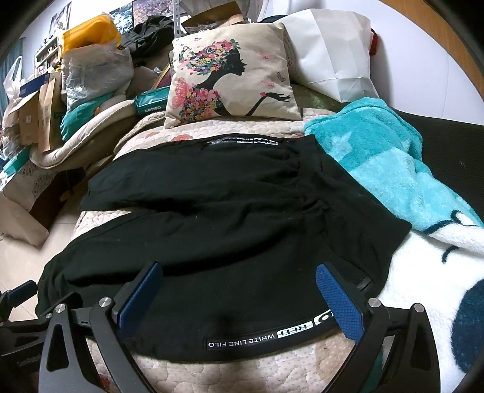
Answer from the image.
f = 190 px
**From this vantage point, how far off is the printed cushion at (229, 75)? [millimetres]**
Seen from the camera, the printed cushion at (229, 75) lies at a depth of 388 millimetres.

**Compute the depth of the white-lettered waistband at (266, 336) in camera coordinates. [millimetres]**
The distance between the lens and the white-lettered waistband at (266, 336) is 128 millimetres.

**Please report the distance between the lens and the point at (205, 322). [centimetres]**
The estimated depth of the point at (205, 322) from the camera is 14.0 centimetres.

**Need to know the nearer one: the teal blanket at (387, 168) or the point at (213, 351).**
Comparing the teal blanket at (387, 168) and the point at (213, 351), the smaller distance from the camera belongs to the point at (213, 351).

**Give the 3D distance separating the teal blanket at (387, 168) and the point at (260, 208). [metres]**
Measured point to point, the teal blanket at (387, 168) and the point at (260, 208) are 0.169 metres apart.

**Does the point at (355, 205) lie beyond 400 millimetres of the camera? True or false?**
false

